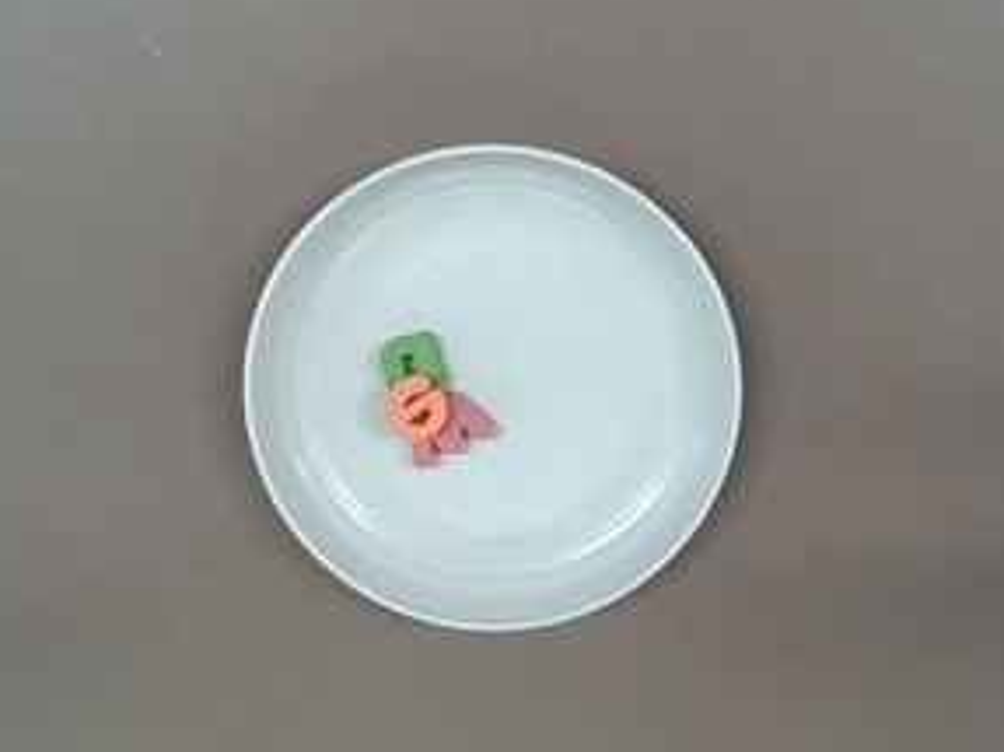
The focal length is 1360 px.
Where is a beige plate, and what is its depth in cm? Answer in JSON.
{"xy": [599, 313], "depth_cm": 55.5}
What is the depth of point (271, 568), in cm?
58.1
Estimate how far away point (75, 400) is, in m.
0.564
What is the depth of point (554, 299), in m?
0.553
